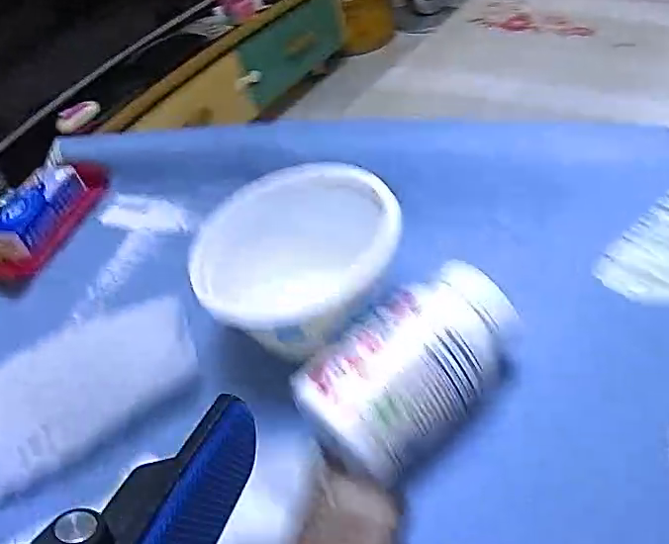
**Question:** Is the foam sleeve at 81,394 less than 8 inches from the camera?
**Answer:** nope

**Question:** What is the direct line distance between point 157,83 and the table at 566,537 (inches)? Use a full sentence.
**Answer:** Between point 157,83 and the table at 566,537, the distance is 63.2 inches.

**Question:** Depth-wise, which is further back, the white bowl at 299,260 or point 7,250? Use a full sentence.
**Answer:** Of the white bowl at 299,260 and point 7,250, the one farther from the camera is point 7,250.

